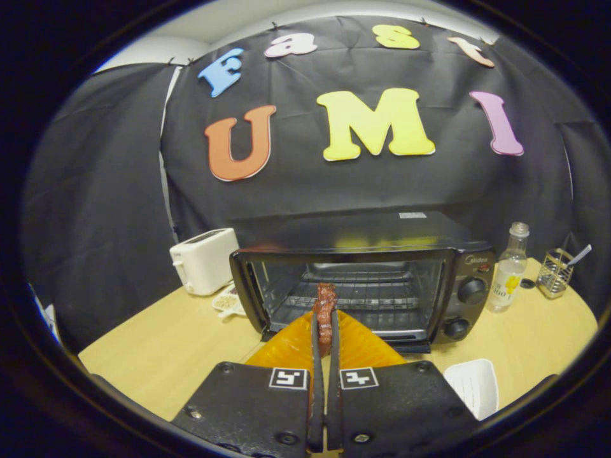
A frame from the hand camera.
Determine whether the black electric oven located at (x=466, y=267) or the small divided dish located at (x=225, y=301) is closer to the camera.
the black electric oven
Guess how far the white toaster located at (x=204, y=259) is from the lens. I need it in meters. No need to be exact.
0.56 m
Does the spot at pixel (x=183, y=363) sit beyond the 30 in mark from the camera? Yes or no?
no
